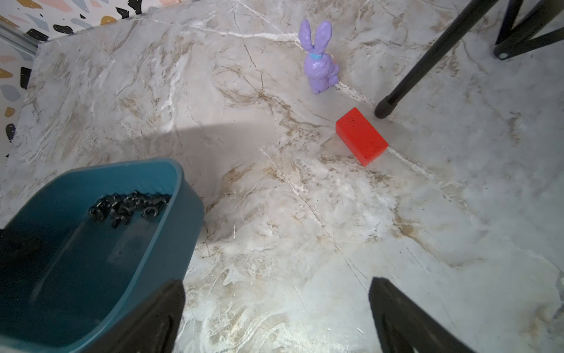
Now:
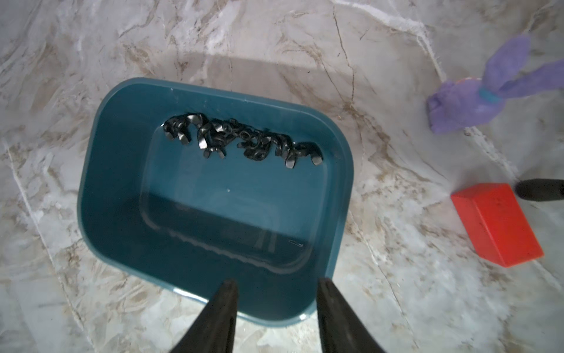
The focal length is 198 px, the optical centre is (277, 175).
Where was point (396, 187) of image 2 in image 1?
[300, 137]
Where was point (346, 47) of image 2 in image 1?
[254, 60]
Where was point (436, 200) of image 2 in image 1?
[327, 137]
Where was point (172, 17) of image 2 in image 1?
[148, 74]
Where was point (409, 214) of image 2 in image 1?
[312, 152]
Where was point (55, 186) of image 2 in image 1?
hidden
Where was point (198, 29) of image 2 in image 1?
[164, 76]
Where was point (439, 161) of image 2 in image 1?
[324, 111]
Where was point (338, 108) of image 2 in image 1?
[255, 98]
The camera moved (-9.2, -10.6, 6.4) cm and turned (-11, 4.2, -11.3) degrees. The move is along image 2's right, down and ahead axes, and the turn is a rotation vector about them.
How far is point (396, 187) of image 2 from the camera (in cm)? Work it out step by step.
In image 1: (300, 137)
Lens distortion: small
With the camera's turn undone = (300, 137) rotated by (11, -4.2, 11.3) degrees = (297, 100)
Disparity in x = 297 - 396 = -99 px
Pixels from centre = 297 - 277 = 20 px
Depth = (focal length * move right - pixels from centre * move ahead) / disparity = (198 * (-9.2) - 20 * 6.4) / (-99) = (-1821.6 - 128) / (-99) = -1949.6 / (-99) = 19.7 cm
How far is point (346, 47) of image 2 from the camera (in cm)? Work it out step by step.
In image 1: (254, 60)
Lens distortion: small, but non-square pixels can throw off triangulation
Depth by eye ~ 21.0 cm
